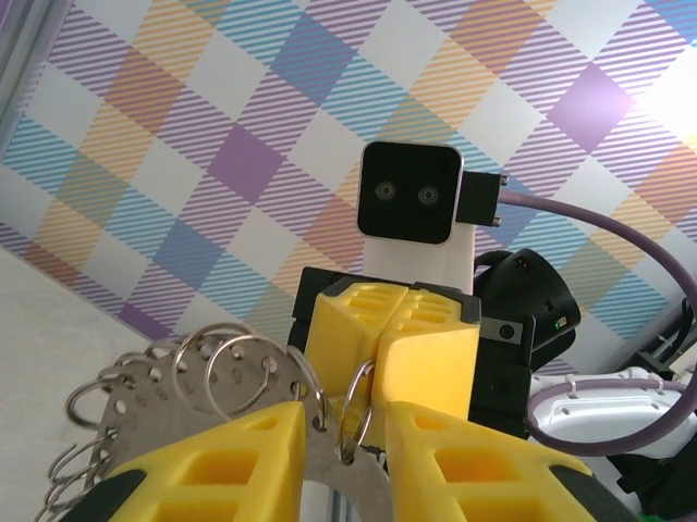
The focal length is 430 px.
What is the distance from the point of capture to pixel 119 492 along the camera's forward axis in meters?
0.059

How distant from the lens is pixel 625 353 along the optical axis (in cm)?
70.4

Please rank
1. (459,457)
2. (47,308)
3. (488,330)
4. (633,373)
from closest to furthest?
1. (459,457)
2. (488,330)
3. (633,373)
4. (47,308)

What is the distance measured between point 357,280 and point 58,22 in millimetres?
662

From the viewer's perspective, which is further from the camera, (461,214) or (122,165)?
(122,165)

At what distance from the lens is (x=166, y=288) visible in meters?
0.700

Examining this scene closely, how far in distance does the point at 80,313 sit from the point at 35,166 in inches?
9.65

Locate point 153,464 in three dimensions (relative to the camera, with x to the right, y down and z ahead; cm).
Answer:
(-2.9, 3.1, 6.6)

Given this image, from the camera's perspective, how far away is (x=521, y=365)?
0.565ft

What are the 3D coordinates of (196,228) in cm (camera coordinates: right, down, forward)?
(-22.8, -5.3, 66.9)

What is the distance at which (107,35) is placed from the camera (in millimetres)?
590

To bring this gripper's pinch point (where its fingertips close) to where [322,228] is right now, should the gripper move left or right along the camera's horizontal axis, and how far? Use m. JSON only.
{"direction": "left", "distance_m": 0.031}

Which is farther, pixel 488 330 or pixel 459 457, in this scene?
pixel 488 330

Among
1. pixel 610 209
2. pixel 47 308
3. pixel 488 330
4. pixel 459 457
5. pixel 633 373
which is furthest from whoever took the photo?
pixel 610 209

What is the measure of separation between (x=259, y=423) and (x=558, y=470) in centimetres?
5.0

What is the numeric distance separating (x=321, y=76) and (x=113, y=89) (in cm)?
30.2

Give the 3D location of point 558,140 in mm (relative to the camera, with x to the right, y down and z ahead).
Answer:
(309, -174, 607)

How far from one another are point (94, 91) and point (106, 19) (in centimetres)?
10.0

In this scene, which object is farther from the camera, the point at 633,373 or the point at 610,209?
the point at 610,209

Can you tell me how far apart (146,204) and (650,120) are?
749mm

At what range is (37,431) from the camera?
1.439ft

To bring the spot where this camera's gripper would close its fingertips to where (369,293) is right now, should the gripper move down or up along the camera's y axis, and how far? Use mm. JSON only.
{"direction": "up", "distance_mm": 25}

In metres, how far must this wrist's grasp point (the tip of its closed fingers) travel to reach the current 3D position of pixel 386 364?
0.016

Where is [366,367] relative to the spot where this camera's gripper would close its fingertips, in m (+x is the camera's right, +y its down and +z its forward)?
(0.005, -0.011, 0.007)

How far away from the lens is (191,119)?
62.0 centimetres

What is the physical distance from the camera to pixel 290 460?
74 millimetres

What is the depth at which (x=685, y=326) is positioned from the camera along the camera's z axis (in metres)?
0.649
